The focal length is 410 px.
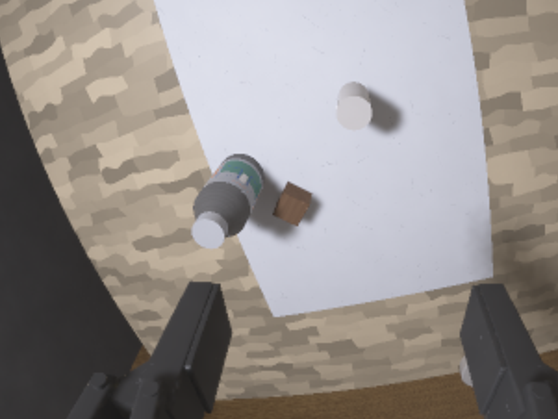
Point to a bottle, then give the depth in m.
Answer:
[227, 201], 0.363 m

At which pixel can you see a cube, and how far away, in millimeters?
[291,204], 429 millimeters

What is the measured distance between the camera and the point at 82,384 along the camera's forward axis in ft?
2.228

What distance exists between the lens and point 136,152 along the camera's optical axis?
46.4 cm

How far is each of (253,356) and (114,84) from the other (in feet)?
1.415

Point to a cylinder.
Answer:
(353, 106)

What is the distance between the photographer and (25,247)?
63.1 cm

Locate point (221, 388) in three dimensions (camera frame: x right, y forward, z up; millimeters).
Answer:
(-108, 656, -306)

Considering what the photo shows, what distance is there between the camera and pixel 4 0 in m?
0.394

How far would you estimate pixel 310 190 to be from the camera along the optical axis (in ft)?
1.479

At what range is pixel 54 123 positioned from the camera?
1.518ft

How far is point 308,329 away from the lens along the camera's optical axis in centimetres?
55.4

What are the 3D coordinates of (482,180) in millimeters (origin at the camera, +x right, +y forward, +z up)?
(226, 410, 33)

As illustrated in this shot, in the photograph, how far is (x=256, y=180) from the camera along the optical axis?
42.0 centimetres
